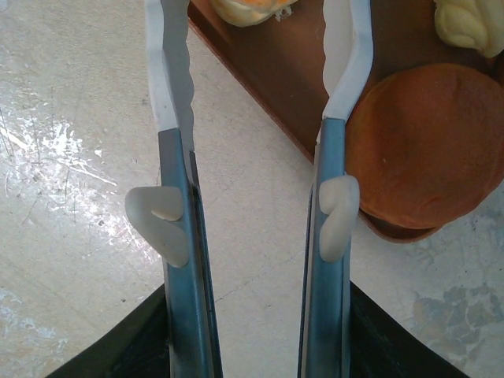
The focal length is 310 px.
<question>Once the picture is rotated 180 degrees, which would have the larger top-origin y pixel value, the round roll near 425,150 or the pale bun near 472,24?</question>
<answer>the pale bun</answer>
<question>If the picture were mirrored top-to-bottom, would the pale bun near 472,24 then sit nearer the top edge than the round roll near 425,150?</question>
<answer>no</answer>
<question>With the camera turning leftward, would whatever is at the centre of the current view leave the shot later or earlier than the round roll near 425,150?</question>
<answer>later</answer>
